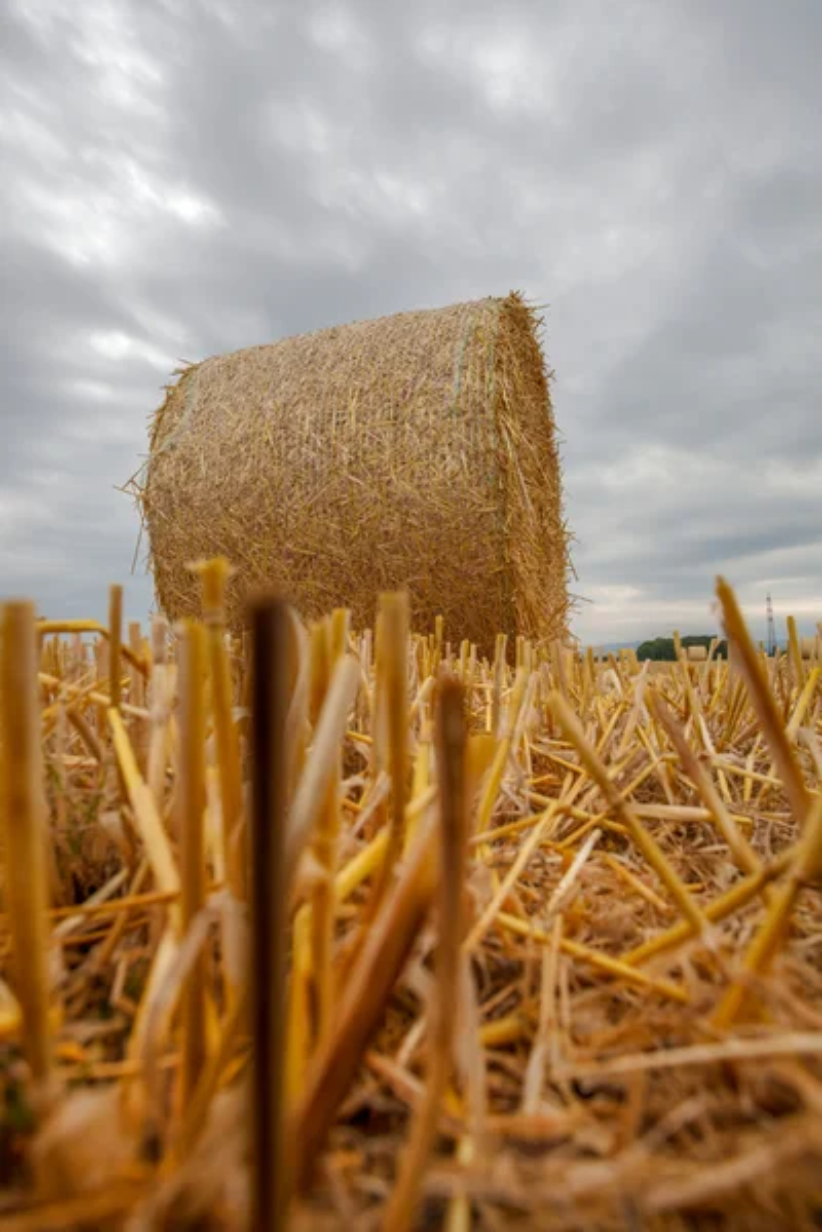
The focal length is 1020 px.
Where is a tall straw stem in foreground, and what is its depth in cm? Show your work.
Position in the image: (194, 838)
Endpoints: (190, 621), (190, 1097)
Size in pixels = 1097 - 621 = 476 px
True size ≈ 16.0 cm
Depth = focal length · true size / size in pixels = 1020 · 16.0 / 476 = 34.3 cm
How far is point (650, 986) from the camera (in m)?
0.373
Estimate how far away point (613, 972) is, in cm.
38.4
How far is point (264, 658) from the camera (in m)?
0.283
